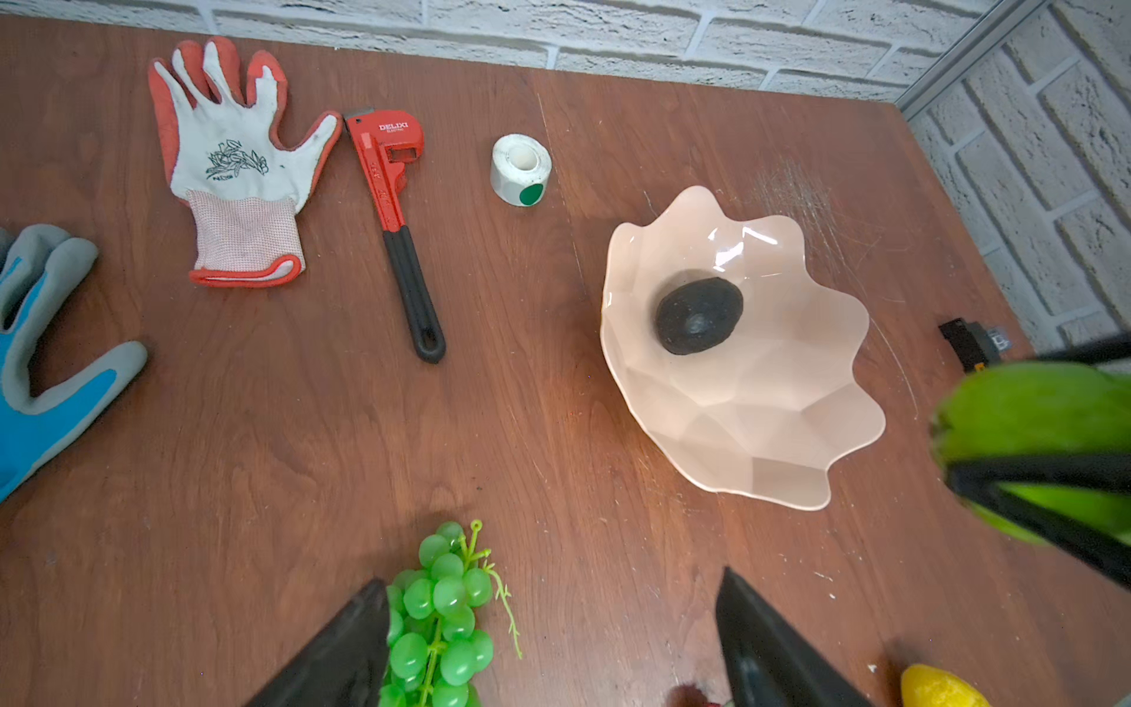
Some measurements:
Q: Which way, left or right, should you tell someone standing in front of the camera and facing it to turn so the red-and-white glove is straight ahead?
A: right
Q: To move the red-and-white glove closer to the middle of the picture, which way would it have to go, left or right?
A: right
